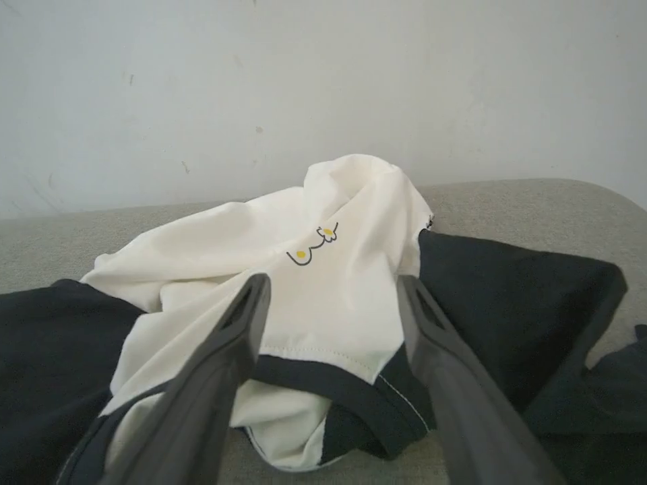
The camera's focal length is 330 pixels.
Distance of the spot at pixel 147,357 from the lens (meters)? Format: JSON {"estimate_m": 0.159}
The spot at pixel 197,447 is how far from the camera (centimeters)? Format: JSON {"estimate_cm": 6.2}
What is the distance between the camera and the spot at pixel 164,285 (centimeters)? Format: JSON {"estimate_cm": 23.1}
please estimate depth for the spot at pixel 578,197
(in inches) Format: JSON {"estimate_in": 13.6}
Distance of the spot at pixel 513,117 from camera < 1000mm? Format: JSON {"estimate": true}
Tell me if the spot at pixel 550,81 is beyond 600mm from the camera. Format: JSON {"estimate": false}
